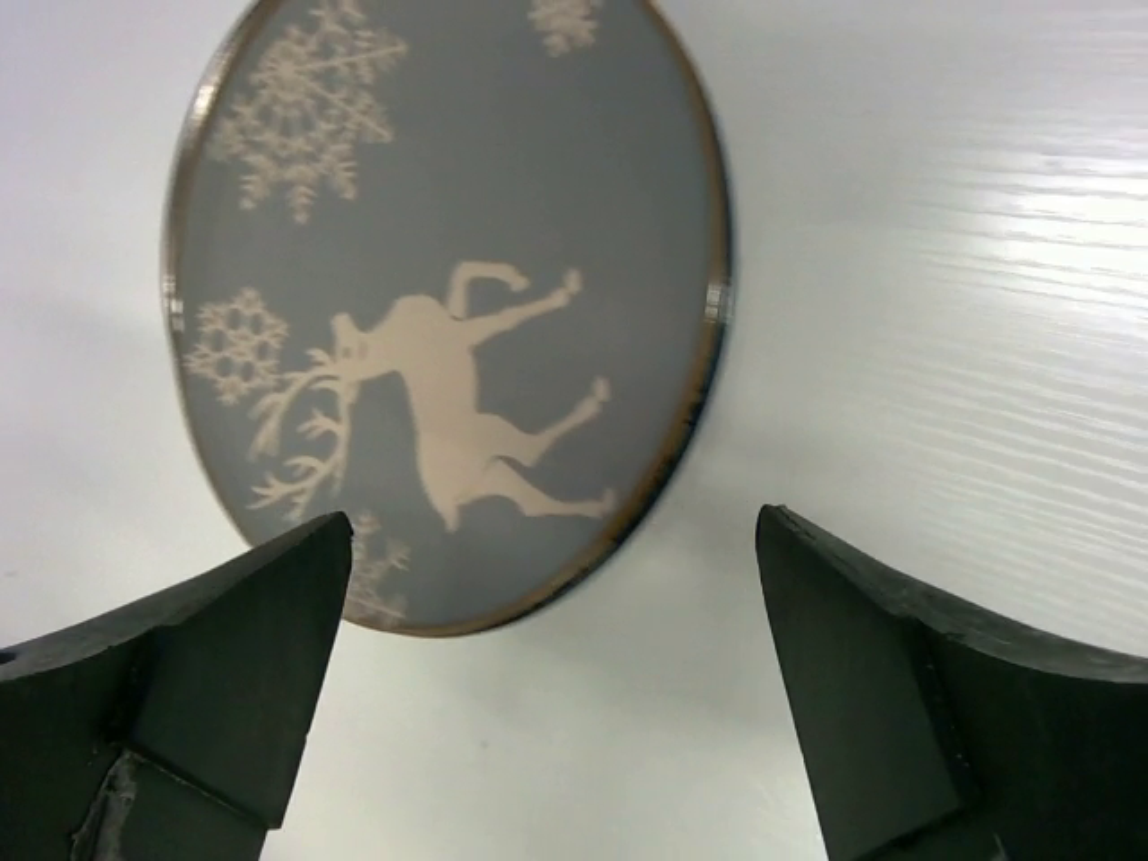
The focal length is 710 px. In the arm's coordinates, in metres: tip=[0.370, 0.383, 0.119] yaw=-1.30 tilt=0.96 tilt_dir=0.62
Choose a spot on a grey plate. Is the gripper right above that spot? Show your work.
Grey plate: at (449, 241)
Where the gripper would land: (636, 506)
Error right in the image ≈ -0.064 m
Error up in the image ≈ 0.080 m
Image right, in the arm's axes = (cos(yaw), sin(yaw)) = (cos(-1.30), sin(-1.30)) = (0.267, -0.964)
Image up, in the arm's axes = (-sin(yaw), cos(yaw)) = (0.964, 0.267)
Move = error right · image right + error up · image up = -0.064 · (0.267, -0.964) + 0.080 · (0.964, 0.267) = (0.060, 0.083) m
Goal = tip + move = (0.370, 0.383) + (0.060, 0.083) = (0.430, 0.466) m
Distance to move = √(0.060² + 0.083²) = 0.102 m
Lined up (within 0.02 m)? 0.102 ≥ 0.02, so no
